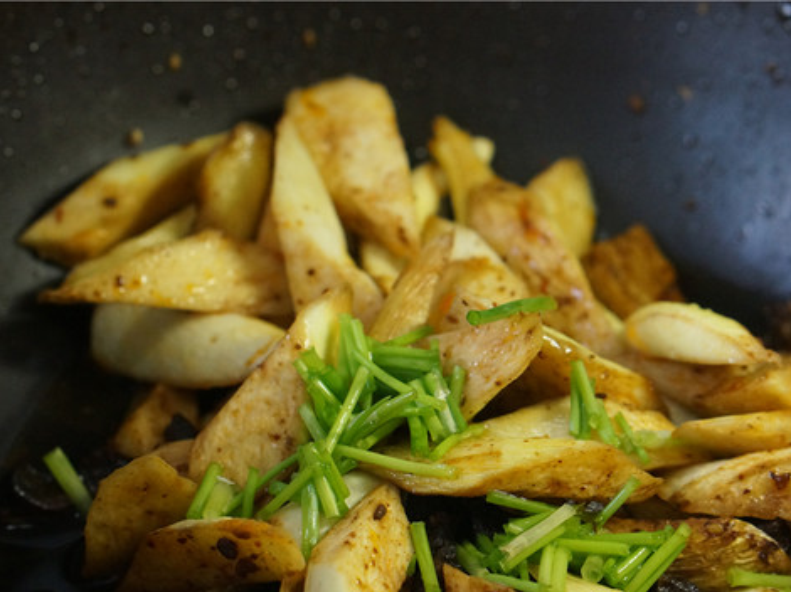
- the scallion strip at column 398, row 463 major axis length: 25 mm
- required jaw opening for the scallion strip at column 398, row 463: 3 mm
- the scallion strip at column 398, row 463 camera range: 333 mm
